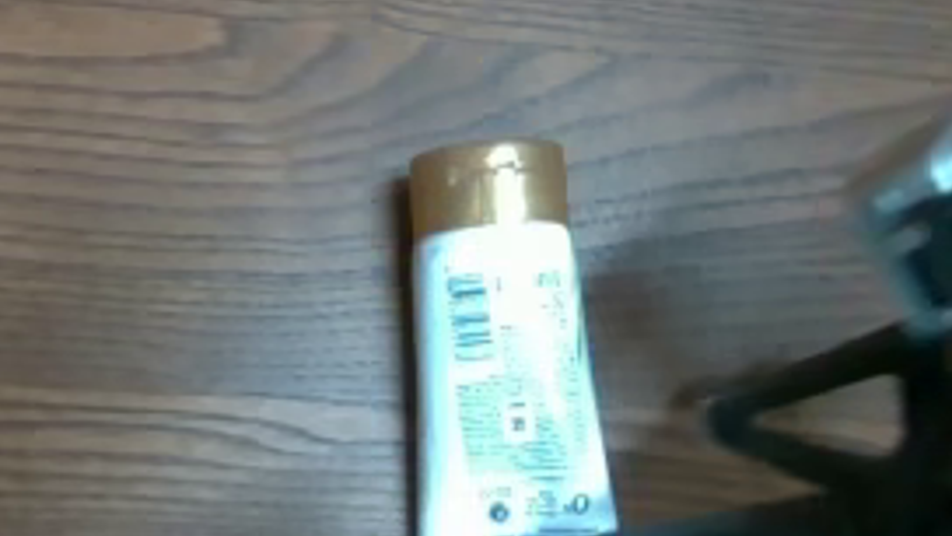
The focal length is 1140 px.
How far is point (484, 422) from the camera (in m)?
0.33
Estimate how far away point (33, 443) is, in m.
0.35
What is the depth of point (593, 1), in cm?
38.2
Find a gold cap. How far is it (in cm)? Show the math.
Pixel: (484, 183)
Edges: (412, 193), (565, 178)
Span in pixels = √((565 - 412)² + (193 - 178)²) = 154 px
Actual span ≈ 4.6 cm
Depth = focal length × actual span / span in pixels = 1140 × 4.6 / 154 = 34.1 cm
